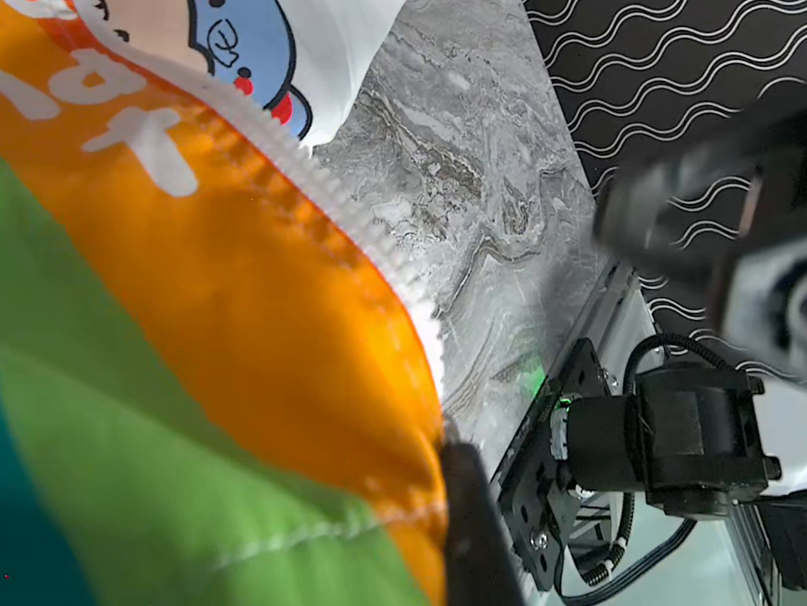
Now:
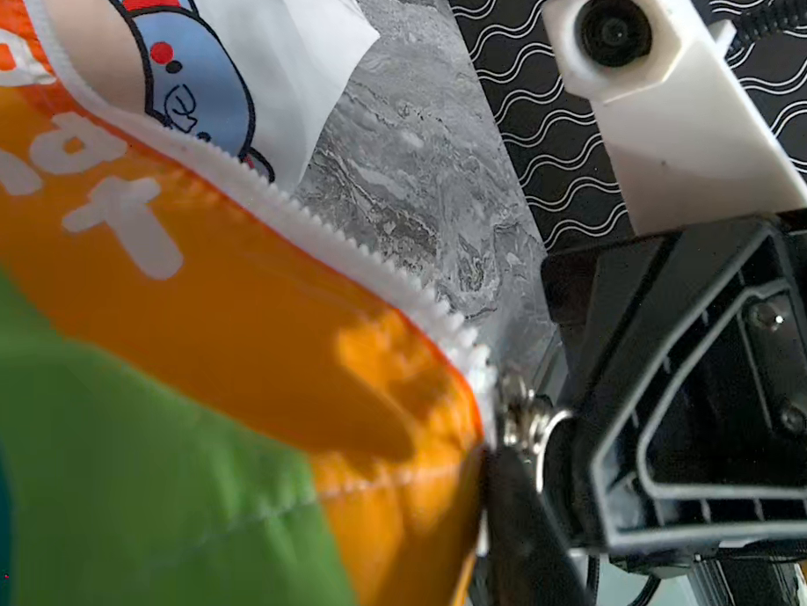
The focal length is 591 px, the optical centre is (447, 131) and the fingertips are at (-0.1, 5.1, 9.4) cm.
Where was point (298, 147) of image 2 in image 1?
[341, 86]
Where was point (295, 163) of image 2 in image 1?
[338, 102]
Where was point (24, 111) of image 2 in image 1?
[44, 43]
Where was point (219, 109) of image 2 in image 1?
[261, 45]
